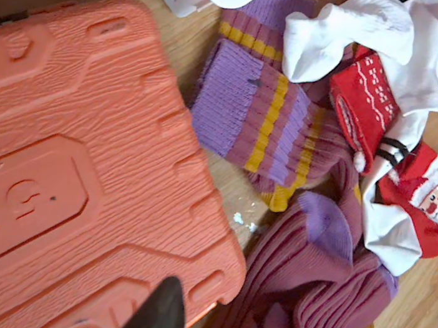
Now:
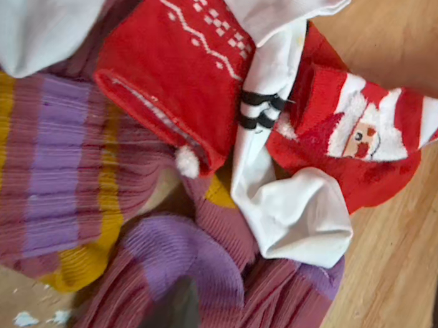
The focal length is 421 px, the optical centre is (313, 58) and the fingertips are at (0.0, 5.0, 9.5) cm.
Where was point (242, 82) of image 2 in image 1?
[386, 132]
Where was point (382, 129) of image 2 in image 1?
out of view
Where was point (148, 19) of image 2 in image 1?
[350, 77]
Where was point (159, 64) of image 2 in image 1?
[352, 101]
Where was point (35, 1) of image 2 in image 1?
[313, 48]
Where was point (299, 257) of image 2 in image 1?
[383, 257]
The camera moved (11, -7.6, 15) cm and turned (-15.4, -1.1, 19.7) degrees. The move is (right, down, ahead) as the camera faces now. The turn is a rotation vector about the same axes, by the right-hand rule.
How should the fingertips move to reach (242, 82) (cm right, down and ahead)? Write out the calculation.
In image 1: (386, 132)
Lens distortion: small
Without the rotation = (386, 132) rotated by (15.4, 1.1, -19.7) degrees = (395, -10)
Disparity in x = 395 - 242 = 153 px
Pixels from centre = 395 - 313 = 82 px
Depth = (focal length * move right - pixels from centre * move ahead) / disparity = (421 * 11 - 82 * 15) / 153 = (4631 - 1230) / 153 = 3401 / 153 = 22.2 cm
Right of the camera = (x - centre x) * depth / focal length = (242 - 313) * 22.2 / 421 = -3.7 cm
Down from the camera = (y - centre y) * depth / focal length = (82 - 58) * 22.2 / 421 = 1.3 cm
From the fingertips = (right, down, depth) - fingertips = (-3.7, 1.3, 22.2) - (0.0, 5.0, 9.5) = (-3.7, -3.7, 12.7) cm
Between the fingers? no
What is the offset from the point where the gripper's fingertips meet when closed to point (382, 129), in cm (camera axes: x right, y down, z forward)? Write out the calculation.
In image 1: out of view, so can't triangulate
Depth by eye ~ 27.0 cm
Right of the camera ~ 4.4 cm
Down from the camera ~ 4.3 cm
From the fingertips = (right, down, depth) - fingertips = (4.4, 4.3, 27.0) - (0.0, 5.0, 9.5) = (4.4, -0.7, 17.5) cm
Between the fingers? no
